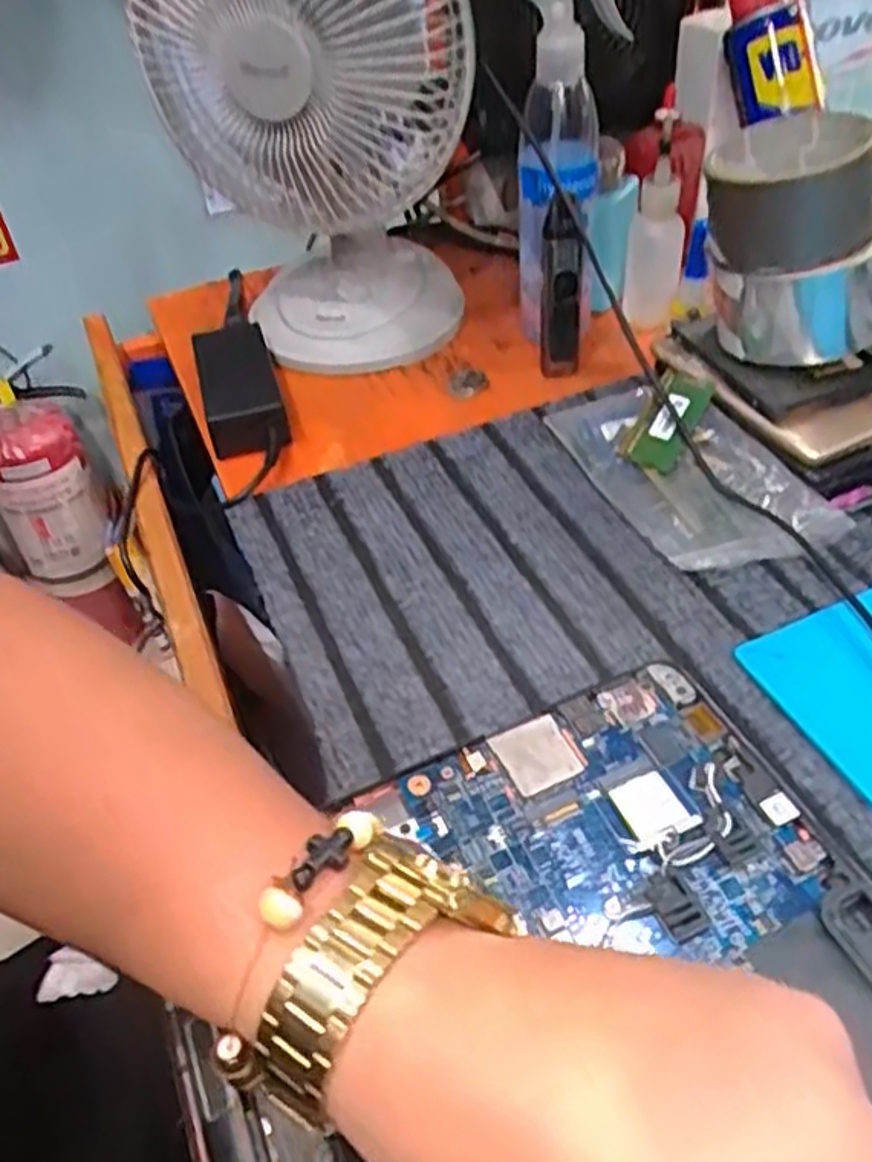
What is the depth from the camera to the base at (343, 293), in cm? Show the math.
Edges: (250, 307), (464, 307)
Real size across the line of sight ≈ 15.0 cm
Size in the image = 464 − 250 = 214 px
Focal length ≈ 880 px
Depth = focal length × real size / size in the image = 880 × 15.0 / 214 = 61.7 cm
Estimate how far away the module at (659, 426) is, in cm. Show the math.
Edges: (689, 377), (640, 467)
Real size across the line of sight ≈ 5.6 cm
Size in the image = √((689 − 640)² + (467 − 377)²) = 102 px
Depth = focal length × real size / size in the image = 880 × 5.6 / 102 = 48.3 cm
